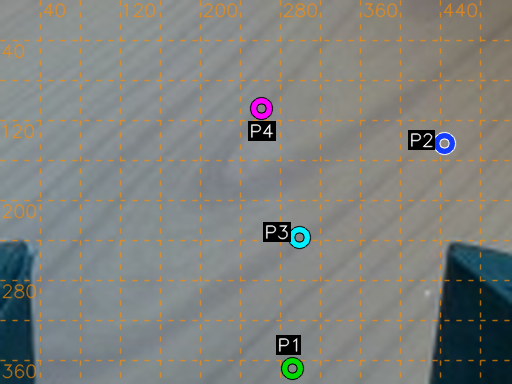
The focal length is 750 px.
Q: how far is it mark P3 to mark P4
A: 0.041m
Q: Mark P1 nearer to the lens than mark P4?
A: Yes
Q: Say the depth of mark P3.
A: 0.199m
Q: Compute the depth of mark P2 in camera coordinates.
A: 0.227m
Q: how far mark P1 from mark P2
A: 0.085m
